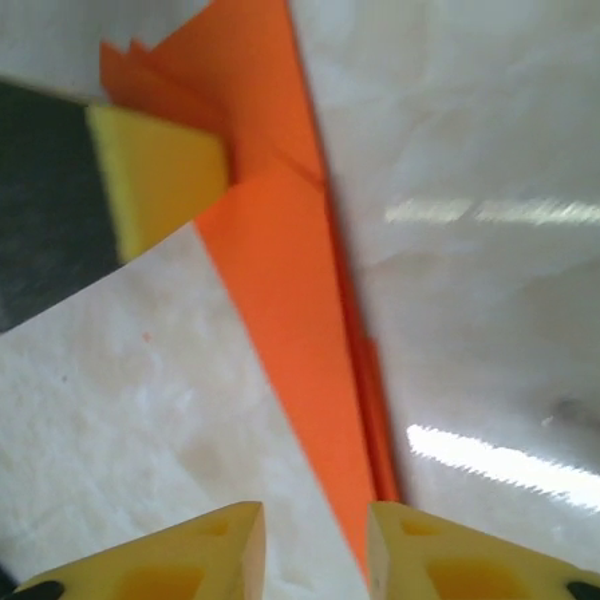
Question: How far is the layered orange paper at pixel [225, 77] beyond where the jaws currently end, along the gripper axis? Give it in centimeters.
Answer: 9.3

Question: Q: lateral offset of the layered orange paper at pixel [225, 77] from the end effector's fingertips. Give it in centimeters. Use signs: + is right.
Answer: -2.5

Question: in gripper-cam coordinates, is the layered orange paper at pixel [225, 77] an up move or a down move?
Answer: up

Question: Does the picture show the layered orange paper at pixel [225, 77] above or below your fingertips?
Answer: above

